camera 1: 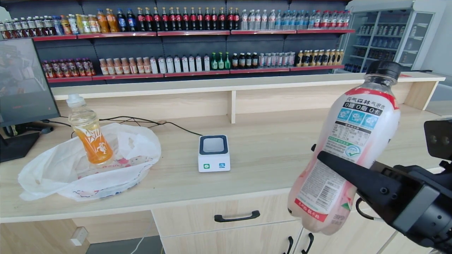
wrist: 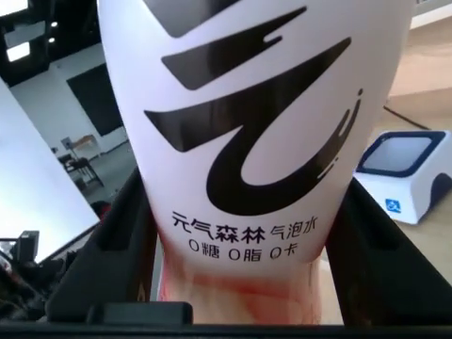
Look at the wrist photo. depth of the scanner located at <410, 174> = 346 mm
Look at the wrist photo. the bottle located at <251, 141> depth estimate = 64 mm
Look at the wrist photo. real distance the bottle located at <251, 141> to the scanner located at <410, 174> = 346 mm
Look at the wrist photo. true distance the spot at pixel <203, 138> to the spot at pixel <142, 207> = 37 mm
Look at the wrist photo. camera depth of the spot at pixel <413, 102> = 649 mm
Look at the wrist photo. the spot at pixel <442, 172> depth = 364 mm
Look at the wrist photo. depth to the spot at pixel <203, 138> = 65 mm
